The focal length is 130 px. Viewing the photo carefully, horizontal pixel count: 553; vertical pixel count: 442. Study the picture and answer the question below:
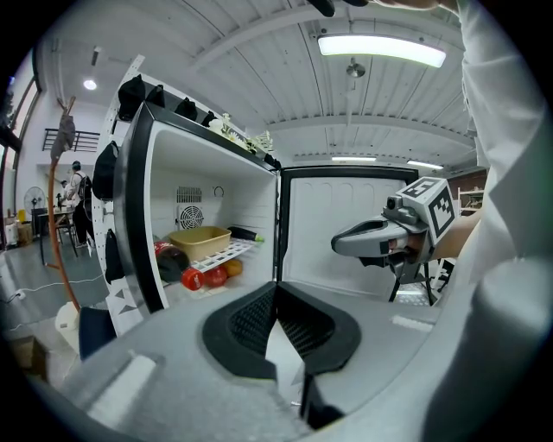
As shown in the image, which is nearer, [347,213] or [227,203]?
[347,213]

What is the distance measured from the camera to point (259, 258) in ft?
1.597

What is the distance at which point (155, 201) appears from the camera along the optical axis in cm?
26.7

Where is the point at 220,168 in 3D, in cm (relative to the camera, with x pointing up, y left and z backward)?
(13.8, 15.1, -32.8)

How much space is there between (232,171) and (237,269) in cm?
37.2

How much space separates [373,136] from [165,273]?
3915 mm

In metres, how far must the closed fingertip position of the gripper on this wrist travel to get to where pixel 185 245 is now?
0.262

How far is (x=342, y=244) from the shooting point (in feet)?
0.566

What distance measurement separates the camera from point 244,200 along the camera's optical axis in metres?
0.490

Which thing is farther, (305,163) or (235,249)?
(305,163)

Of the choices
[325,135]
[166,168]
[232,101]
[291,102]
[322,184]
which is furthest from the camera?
[325,135]

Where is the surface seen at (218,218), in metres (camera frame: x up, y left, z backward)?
(0.001, 0.224, -0.479)

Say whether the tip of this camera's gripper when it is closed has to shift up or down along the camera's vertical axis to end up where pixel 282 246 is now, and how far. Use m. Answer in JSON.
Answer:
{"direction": "down", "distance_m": 0.041}

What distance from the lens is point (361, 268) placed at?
1.075 ft

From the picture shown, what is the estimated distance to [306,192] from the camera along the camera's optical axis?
1.302ft

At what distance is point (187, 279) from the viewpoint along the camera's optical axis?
0.143 meters

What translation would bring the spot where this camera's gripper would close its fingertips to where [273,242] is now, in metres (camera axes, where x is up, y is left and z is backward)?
(-0.030, 0.017, -0.351)

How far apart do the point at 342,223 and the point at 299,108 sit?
2660 mm

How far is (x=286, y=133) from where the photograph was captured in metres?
2.773

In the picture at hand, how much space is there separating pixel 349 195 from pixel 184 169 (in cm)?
46.5

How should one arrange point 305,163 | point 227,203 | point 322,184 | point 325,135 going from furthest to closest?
point 305,163, point 325,135, point 227,203, point 322,184

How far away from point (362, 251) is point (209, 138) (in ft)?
0.969

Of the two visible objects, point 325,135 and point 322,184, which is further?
point 325,135

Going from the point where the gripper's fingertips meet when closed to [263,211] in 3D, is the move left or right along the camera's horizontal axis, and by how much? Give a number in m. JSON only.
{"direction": "left", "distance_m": 0.055}

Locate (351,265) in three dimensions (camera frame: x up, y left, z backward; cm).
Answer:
(-13.8, -22.2, -34.3)

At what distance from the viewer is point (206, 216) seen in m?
0.425

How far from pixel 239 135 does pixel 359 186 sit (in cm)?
131.9
